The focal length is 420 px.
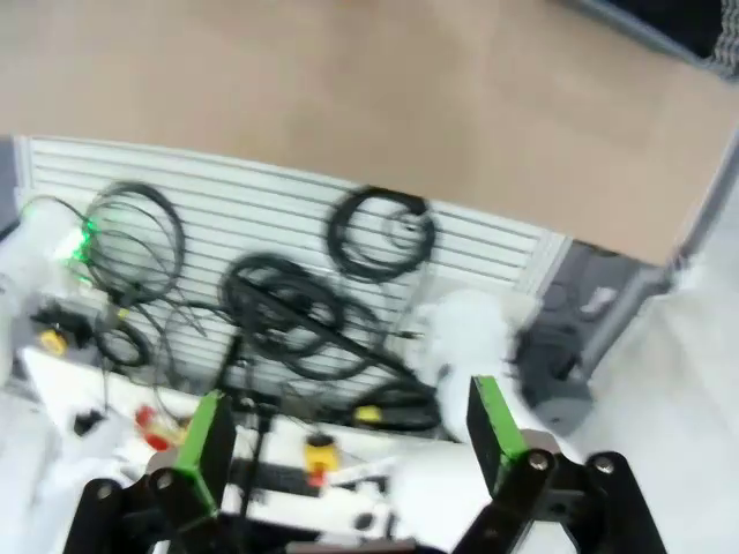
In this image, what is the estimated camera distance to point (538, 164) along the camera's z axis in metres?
0.446

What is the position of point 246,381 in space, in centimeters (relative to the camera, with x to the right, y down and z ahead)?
(-25.6, 19.5, 83.6)

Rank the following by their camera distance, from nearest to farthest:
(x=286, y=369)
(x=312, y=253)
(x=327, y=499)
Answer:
(x=312, y=253) < (x=286, y=369) < (x=327, y=499)

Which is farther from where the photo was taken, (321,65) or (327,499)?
(327,499)

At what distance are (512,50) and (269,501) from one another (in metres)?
1.218

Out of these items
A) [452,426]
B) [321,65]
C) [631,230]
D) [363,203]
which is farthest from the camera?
[363,203]

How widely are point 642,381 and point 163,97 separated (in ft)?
6.109

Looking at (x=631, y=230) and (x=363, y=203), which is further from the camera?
(x=363, y=203)

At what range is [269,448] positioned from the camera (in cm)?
94.5

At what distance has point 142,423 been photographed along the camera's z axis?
0.862m

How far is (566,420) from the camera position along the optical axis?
58.85 inches

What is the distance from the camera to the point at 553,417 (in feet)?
4.830

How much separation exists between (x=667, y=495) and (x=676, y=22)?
1.628 meters

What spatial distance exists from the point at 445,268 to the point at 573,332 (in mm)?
1383

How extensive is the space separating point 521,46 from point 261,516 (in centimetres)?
136.9

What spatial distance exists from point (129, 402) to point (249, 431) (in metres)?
0.304

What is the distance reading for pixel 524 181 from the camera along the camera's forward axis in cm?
45.9

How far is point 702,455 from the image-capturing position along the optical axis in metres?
1.085

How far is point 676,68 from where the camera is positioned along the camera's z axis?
1.149 ft

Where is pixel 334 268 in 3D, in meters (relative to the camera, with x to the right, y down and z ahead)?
(-0.060, -0.033, 0.714)

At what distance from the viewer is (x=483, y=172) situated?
1.498 ft

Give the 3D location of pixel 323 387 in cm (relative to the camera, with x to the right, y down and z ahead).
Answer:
(-9.8, 21.4, 88.6)

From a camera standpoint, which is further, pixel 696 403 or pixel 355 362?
pixel 696 403
